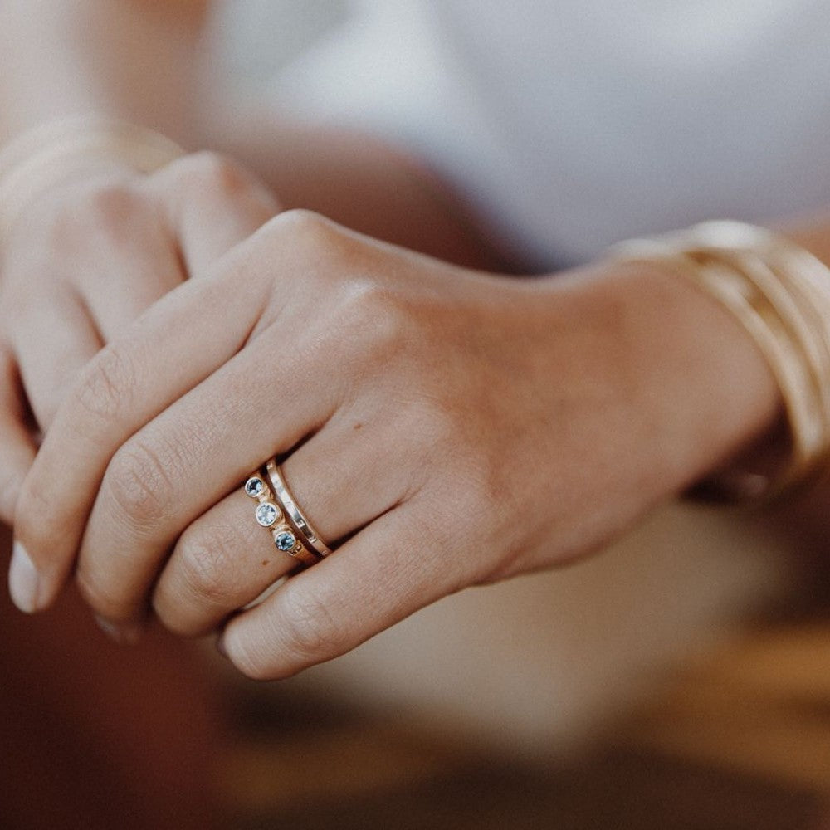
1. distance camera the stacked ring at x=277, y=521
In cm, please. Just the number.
22.7
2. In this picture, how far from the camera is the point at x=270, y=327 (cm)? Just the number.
22.8
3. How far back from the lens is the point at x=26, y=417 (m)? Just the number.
0.259
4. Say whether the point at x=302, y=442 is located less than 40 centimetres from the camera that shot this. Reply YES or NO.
YES
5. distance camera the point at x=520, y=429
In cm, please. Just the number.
23.8
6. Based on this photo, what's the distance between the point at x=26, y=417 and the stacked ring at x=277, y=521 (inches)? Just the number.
2.5
